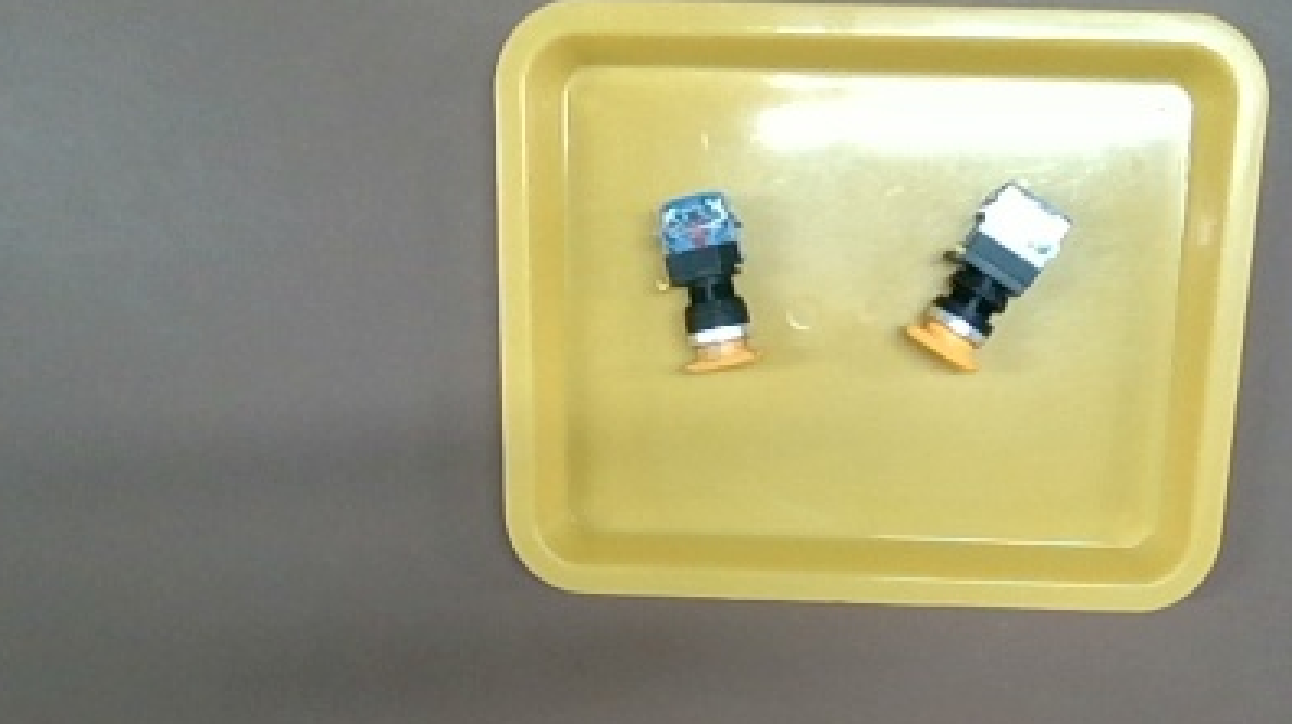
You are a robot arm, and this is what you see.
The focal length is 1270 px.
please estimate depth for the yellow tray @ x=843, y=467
61.1 centimeters
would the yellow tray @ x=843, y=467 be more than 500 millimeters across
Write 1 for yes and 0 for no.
0
